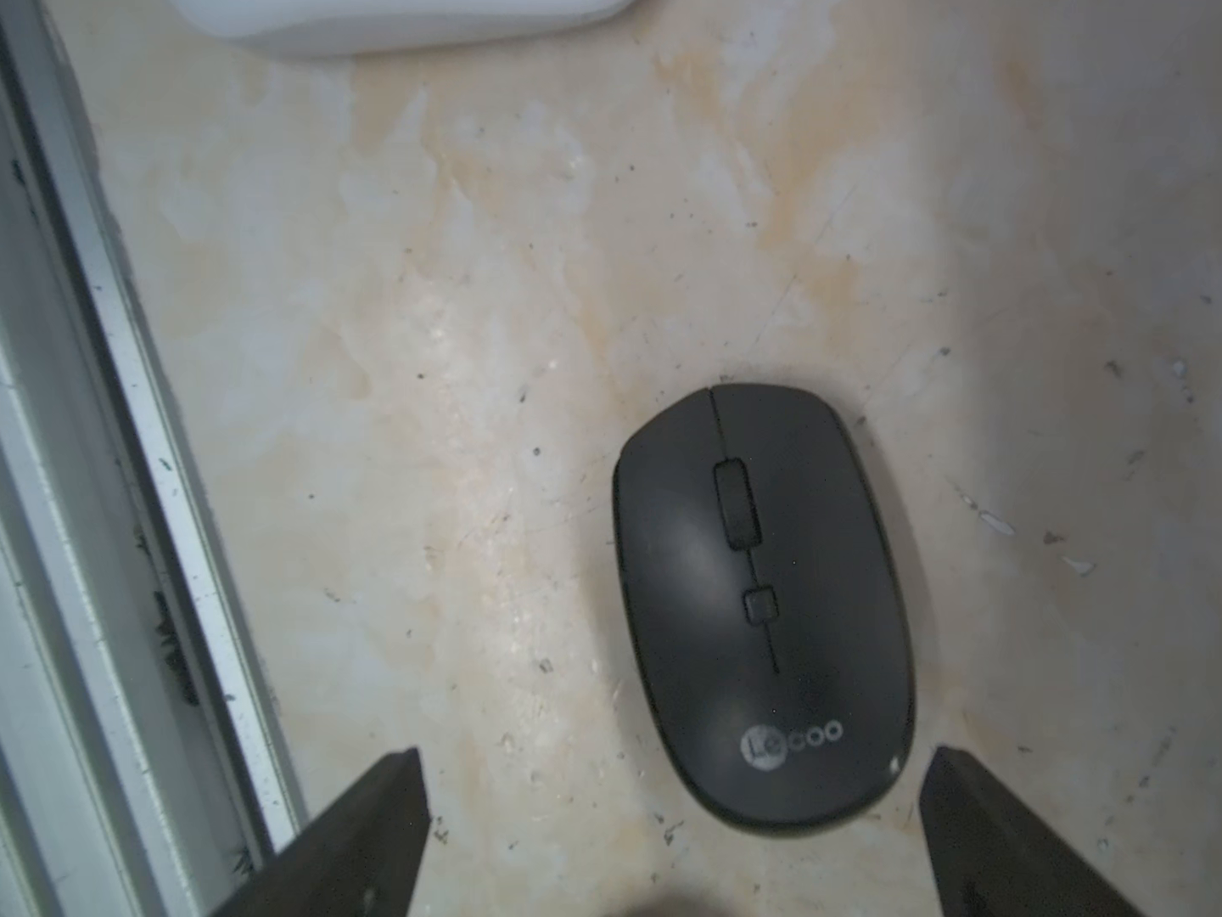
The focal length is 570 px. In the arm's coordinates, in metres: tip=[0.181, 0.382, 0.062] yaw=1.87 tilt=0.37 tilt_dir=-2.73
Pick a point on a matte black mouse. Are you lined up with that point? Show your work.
Matte black mouse: pixel (760, 589)
Where the gripper would land: (686, 691)
Gap right in the image ≈ 0.014 m
Gap up in the image ≈ 0.019 m
Image right, in the arm's axes = (cos(yaw), sin(yaw)) = (cos(1.87), sin(1.87)) = (-0.295, 0.956)
Image up, in the arm's axes = (-sin(yaw), cos(yaw)) = (-0.956, -0.295)
Move = gap right · image right + gap up · image up = 0.014 · (-0.295, 0.956) + 0.019 · (-0.956, -0.295) = (-0.022, 0.008) m
New position = tip + move = (0.181, 0.382) + (-0.022, 0.008) = (0.159, 0.390) m
Length of the move = √((-0.022)² + 0.008²) = 0.023 m
Lined up (within 0.02 m)? 0.023 ≥ 0.02, so no
